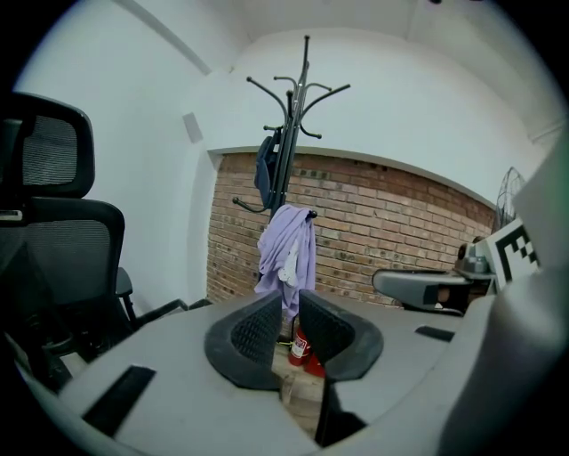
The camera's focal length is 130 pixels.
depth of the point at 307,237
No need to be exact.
around 0.37 m
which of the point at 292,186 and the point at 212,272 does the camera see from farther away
the point at 212,272
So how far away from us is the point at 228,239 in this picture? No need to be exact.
around 1.00 m
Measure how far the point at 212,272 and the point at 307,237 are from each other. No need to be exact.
around 1.07 m
